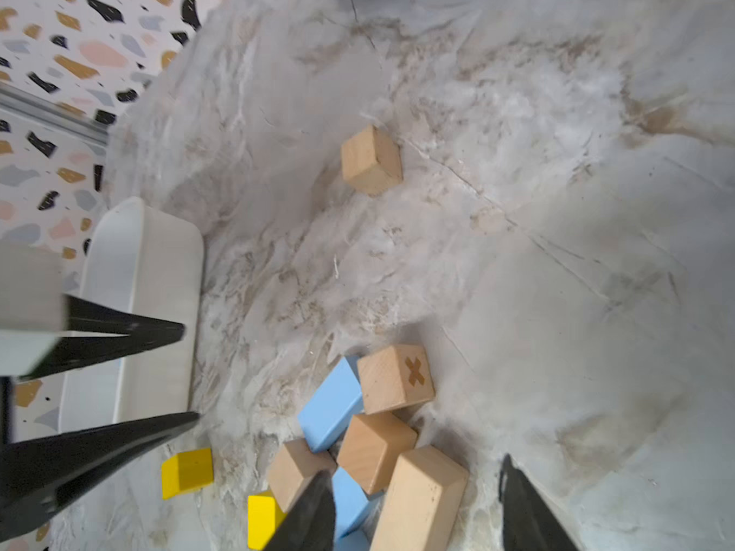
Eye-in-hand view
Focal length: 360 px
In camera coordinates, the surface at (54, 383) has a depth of 28.8in.
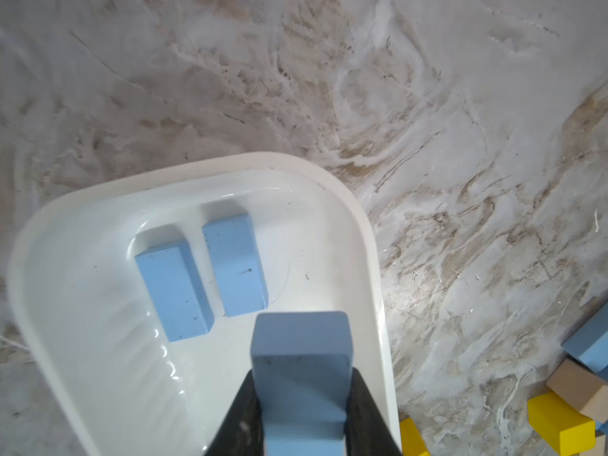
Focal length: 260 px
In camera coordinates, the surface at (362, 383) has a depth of 3.2in.
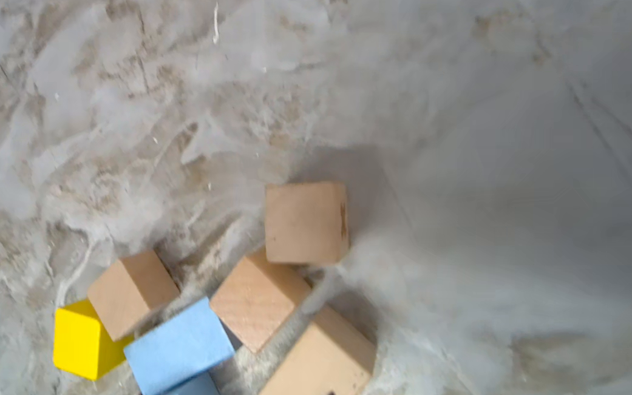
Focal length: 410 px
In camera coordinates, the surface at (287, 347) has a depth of 7.8in.
